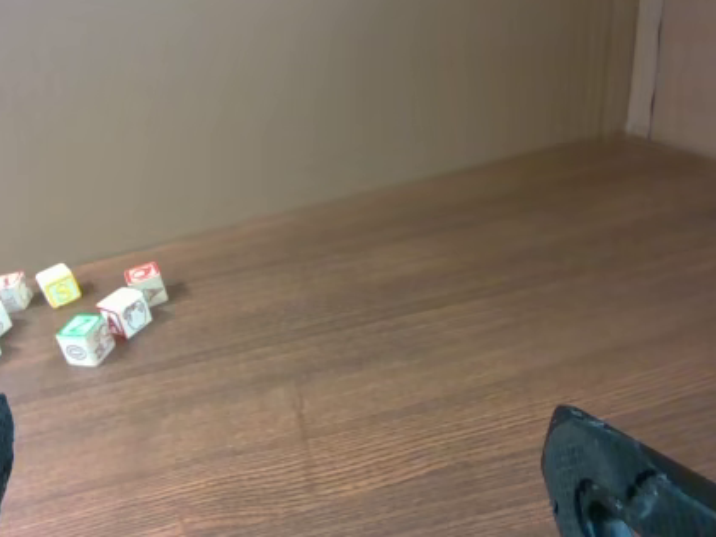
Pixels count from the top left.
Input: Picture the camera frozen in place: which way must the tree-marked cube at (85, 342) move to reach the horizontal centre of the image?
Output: right
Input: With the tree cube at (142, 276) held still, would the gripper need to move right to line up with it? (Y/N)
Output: N
